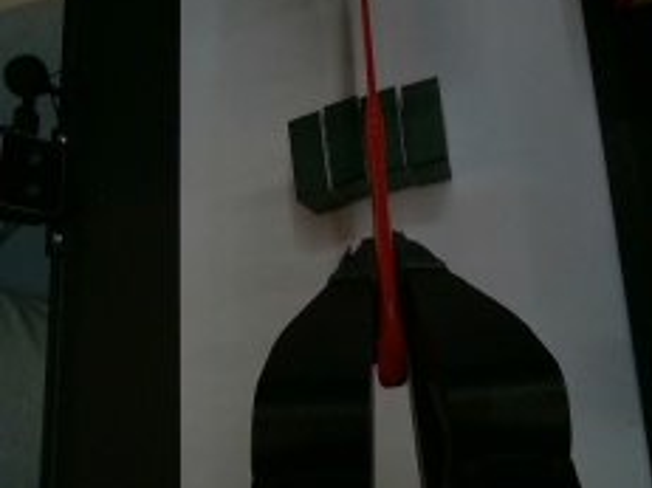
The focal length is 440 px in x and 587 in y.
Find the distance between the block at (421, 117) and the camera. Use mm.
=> 232 mm.
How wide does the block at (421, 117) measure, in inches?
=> 0.8 in.
